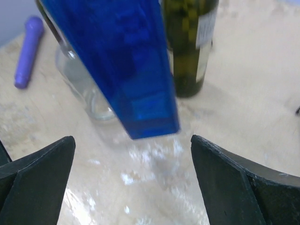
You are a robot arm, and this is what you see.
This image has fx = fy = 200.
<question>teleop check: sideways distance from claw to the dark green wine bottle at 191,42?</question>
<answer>The off-center distance of the dark green wine bottle at 191,42 from the gripper centerline is 8.3 centimetres right.</answer>
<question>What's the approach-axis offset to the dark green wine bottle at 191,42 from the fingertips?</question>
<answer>The forward distance from the fingertips along the tool axis to the dark green wine bottle at 191,42 is 18.2 centimetres.</answer>
